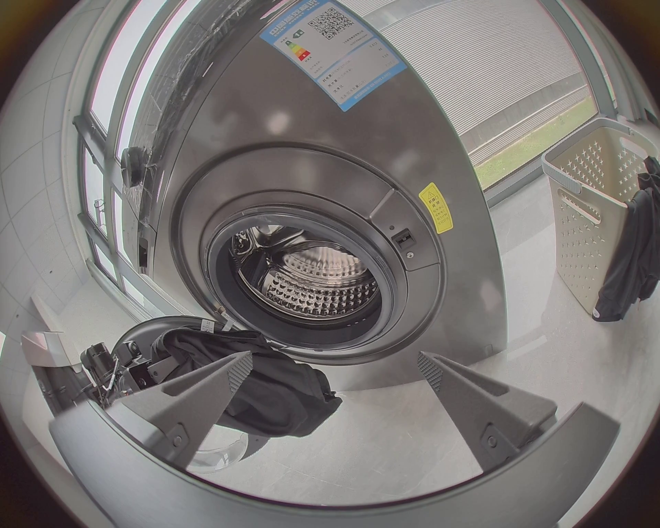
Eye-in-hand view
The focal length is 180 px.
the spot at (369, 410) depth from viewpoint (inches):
18.7
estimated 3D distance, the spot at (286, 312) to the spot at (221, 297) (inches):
6.5
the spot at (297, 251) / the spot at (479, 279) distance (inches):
20.0
